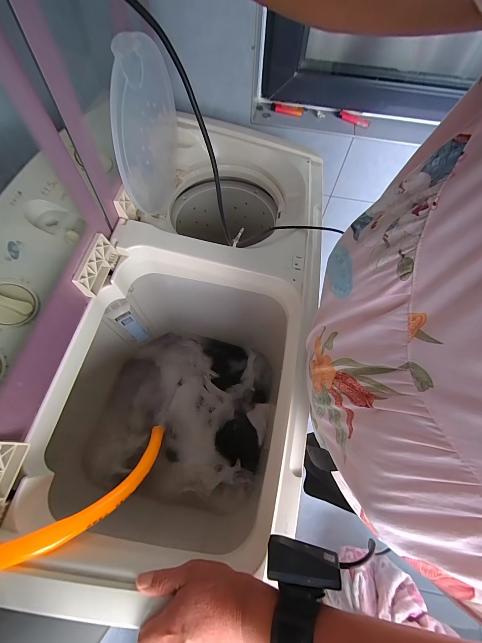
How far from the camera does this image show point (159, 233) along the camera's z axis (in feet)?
1.608

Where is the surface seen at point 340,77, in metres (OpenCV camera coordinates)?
(0.239, -0.587, 0.663)

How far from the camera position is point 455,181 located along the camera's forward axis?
0.155 meters

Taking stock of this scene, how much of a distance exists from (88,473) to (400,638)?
70.1 cm

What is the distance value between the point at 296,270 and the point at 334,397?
0.980 feet

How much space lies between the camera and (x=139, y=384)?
0.829m

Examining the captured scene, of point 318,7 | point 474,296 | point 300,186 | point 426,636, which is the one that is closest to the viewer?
point 474,296

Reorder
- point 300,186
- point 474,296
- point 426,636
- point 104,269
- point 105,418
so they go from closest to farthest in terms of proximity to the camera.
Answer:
point 474,296
point 426,636
point 104,269
point 300,186
point 105,418

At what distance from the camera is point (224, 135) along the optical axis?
0.637 metres

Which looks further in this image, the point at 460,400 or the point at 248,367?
the point at 248,367

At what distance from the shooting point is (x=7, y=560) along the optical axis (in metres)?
0.285

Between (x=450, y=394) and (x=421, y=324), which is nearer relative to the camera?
(x=450, y=394)

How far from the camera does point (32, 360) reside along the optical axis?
1.162ft

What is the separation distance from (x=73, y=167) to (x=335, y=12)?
0.343m

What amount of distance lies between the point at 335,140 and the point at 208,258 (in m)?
0.480

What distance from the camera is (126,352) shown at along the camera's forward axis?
0.844 metres

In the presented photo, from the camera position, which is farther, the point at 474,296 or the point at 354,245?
the point at 354,245

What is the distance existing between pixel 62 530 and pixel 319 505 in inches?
37.88

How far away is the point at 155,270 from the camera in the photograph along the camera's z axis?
52.3 cm

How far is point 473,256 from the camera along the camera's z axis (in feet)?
0.472

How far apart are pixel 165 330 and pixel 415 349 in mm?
746

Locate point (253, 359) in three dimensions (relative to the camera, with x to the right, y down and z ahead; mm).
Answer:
(41, 120, 878)

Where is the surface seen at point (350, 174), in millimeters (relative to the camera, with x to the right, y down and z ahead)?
(298, -400, 747)
